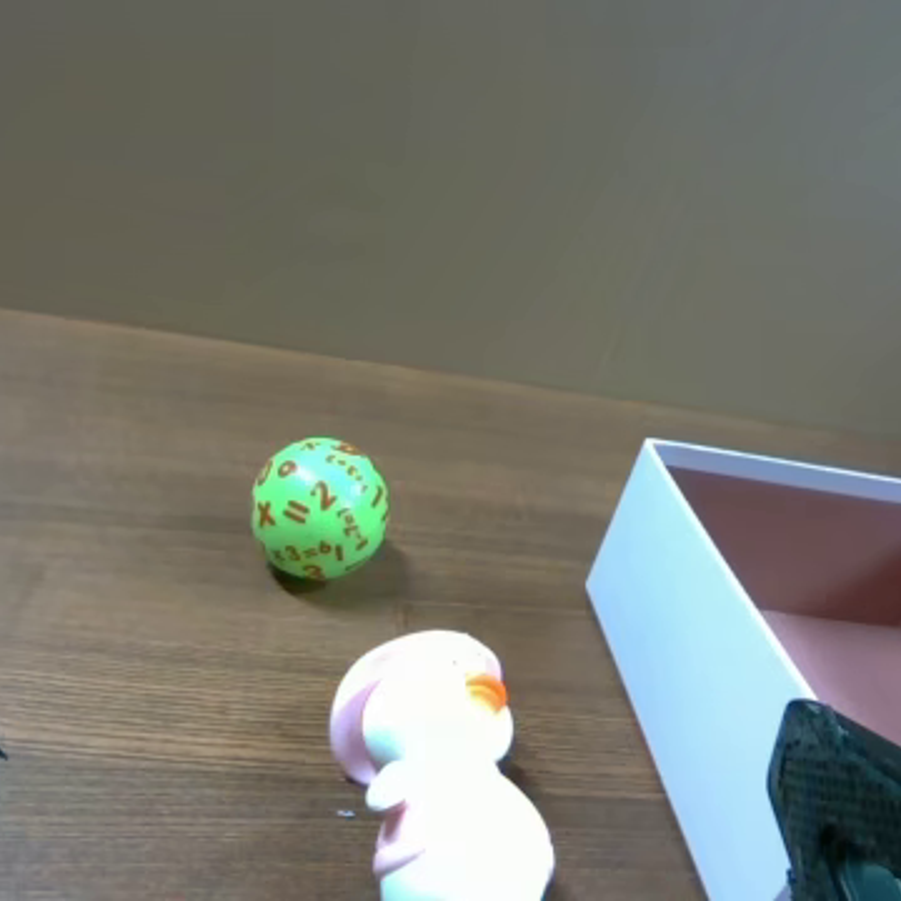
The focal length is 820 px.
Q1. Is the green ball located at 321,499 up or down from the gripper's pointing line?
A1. down

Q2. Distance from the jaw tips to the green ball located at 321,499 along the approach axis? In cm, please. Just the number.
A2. 24

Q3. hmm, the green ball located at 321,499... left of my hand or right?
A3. left

